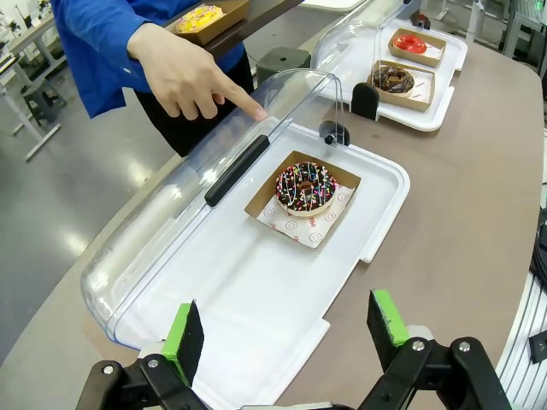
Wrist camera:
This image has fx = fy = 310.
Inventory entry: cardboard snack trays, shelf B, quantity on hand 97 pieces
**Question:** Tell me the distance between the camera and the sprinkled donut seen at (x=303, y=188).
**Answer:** I'd estimate 48.6 centimetres.

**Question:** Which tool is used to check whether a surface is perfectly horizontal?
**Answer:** A spirit level

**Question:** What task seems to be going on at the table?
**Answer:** Placing donuts in display trays

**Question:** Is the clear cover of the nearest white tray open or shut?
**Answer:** Open

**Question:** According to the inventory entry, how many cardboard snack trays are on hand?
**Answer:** 97 pieces

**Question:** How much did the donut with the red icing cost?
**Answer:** Can't tell from the photo

